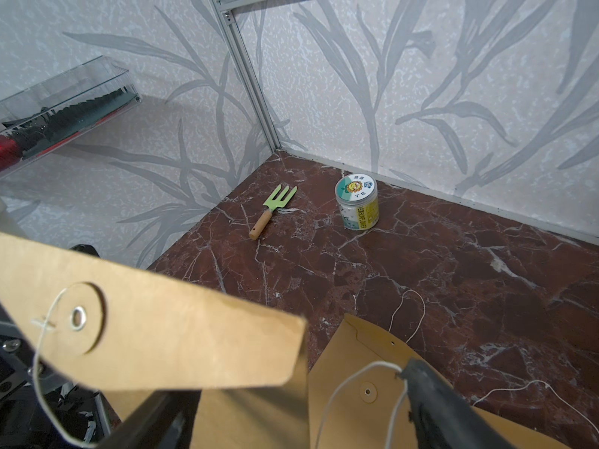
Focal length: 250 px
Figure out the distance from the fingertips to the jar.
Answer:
44.4 cm
